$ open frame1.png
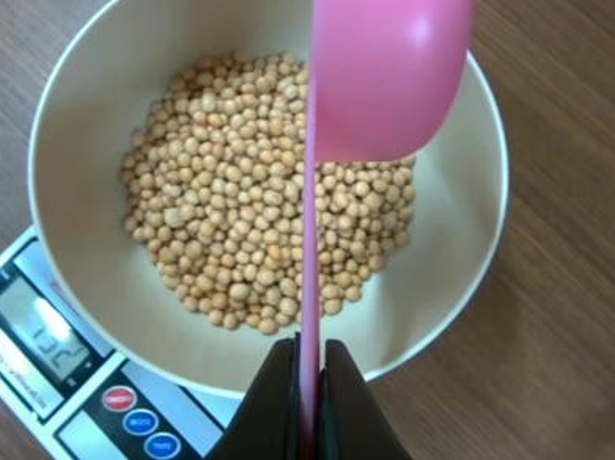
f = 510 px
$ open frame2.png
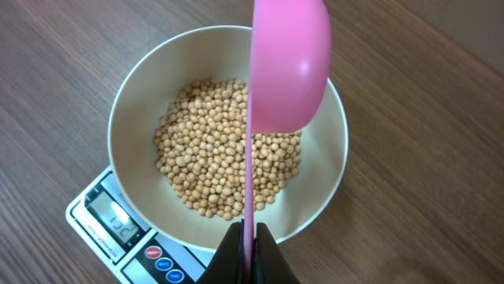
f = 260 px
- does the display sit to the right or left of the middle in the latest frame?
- left
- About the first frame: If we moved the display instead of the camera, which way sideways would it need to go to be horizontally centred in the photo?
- right
